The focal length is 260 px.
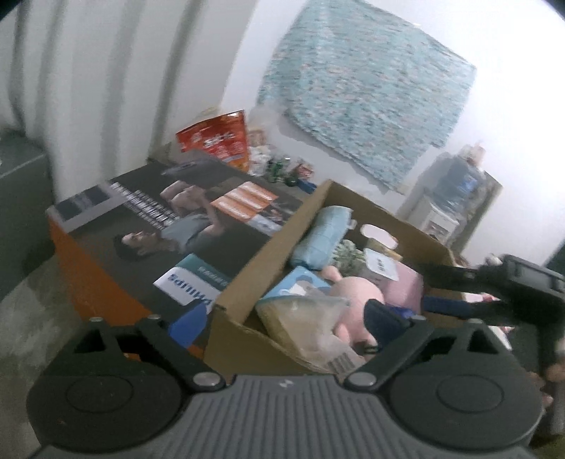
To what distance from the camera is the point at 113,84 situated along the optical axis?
2.666 feet

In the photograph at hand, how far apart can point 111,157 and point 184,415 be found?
1.39m

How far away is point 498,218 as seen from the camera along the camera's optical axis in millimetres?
1679

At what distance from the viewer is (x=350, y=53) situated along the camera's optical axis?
146.2 centimetres

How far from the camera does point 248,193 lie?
67.8 centimetres

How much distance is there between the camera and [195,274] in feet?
1.34

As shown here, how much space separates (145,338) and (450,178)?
6.486ft

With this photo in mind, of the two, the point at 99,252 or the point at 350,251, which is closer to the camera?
the point at 99,252

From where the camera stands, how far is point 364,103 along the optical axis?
1621 mm

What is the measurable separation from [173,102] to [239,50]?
1.600 ft

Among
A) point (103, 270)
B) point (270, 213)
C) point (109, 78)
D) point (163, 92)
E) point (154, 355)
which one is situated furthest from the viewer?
point (163, 92)

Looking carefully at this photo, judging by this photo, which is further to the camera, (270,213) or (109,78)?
(109,78)

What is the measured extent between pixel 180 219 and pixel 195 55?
3.946ft

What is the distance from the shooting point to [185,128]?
1225 mm

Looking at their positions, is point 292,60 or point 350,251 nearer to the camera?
point 350,251

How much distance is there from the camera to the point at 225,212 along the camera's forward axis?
0.57 meters

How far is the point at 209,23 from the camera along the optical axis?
1024 millimetres

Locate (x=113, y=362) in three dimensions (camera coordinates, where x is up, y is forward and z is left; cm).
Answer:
(-3.6, 5.7, 4.9)

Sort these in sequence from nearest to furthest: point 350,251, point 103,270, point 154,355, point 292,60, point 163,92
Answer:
point 154,355
point 103,270
point 350,251
point 163,92
point 292,60

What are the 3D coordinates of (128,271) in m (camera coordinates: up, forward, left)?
(-0.052, 0.356, 0.246)

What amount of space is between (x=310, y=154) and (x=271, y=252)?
1775 mm

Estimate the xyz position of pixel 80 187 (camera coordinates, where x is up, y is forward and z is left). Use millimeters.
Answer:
(235, 923, 948)

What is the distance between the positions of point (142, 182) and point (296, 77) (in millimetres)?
1535
